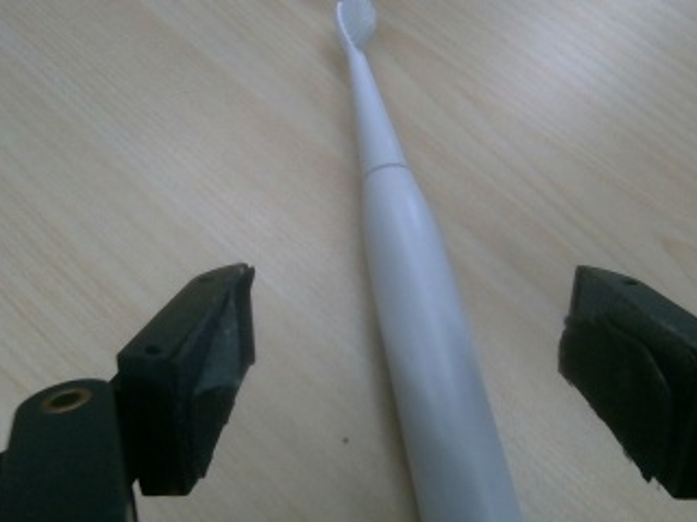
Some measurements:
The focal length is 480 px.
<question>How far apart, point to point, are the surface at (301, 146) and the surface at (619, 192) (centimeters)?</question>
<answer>12.7 cm</answer>
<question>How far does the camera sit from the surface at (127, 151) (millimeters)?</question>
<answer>168 mm</answer>
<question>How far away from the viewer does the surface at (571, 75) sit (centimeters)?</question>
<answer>20.6 cm</answer>
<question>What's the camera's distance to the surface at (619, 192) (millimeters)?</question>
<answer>185 mm</answer>
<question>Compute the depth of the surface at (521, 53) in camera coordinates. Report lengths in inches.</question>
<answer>8.2 in</answer>
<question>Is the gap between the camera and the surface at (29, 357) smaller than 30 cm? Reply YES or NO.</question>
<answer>YES</answer>
